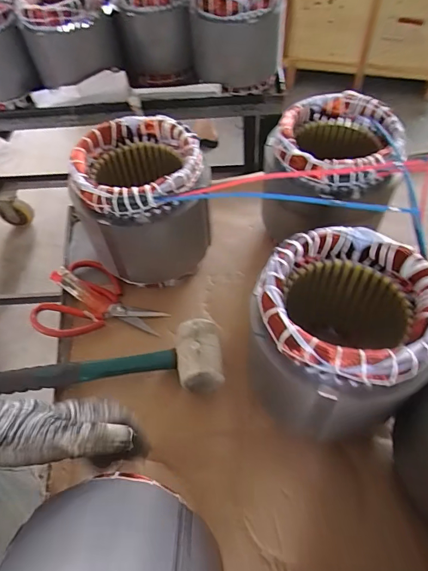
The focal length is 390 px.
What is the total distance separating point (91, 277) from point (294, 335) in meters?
0.331

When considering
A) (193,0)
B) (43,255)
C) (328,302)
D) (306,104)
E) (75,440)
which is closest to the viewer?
(75,440)

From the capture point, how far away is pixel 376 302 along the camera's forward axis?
378 millimetres

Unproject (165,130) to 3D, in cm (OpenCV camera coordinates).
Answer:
(-5.6, -17.9, 45.3)

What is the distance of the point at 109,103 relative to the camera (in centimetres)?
71.0

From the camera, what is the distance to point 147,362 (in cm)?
42.3

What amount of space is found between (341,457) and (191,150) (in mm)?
348

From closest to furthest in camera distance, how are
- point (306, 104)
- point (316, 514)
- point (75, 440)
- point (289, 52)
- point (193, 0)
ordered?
point (75, 440) < point (316, 514) < point (306, 104) < point (193, 0) < point (289, 52)

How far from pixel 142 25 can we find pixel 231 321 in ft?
1.835

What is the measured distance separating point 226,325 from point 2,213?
1.486 metres

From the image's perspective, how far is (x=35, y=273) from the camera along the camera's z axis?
1667 millimetres

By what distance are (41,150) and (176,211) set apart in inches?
74.76

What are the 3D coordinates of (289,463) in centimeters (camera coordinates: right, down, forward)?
(7.4, 17.5, 38.4)

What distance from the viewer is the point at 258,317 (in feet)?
1.120

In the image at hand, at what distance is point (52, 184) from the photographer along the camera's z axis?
155.8 cm

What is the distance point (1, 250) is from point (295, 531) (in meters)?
1.684

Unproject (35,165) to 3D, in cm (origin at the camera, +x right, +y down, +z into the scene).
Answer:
(-92.7, -62.2, 203.1)

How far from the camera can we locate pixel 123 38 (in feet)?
2.330

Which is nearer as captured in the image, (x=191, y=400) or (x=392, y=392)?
(x=392, y=392)

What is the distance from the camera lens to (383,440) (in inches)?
15.46

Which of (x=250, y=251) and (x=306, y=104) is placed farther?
(x=250, y=251)

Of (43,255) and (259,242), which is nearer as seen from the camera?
(259,242)

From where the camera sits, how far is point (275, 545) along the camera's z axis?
0.349 meters
